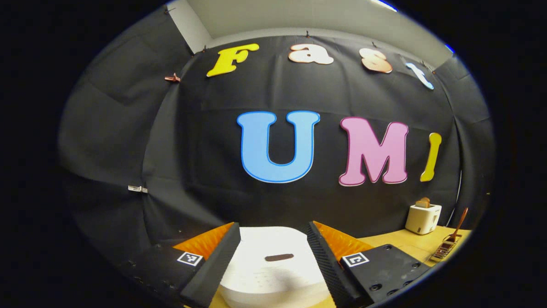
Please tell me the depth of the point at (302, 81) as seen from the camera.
59.5 cm

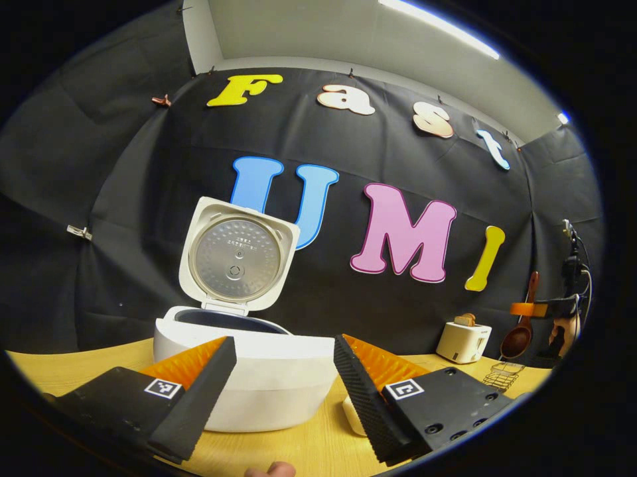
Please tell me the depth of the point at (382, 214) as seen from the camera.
62.9 cm

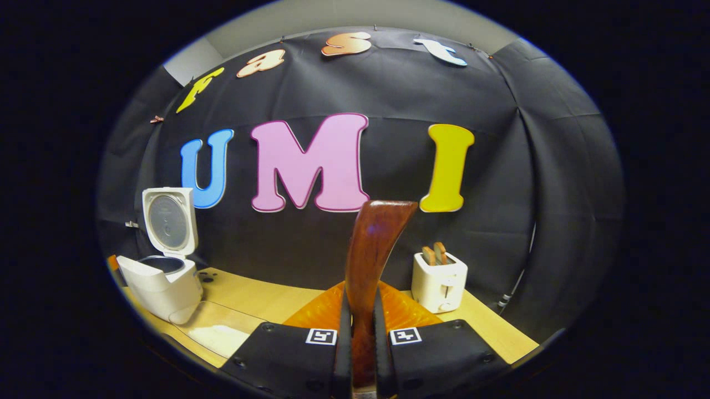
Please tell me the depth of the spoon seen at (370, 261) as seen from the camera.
8.5 cm

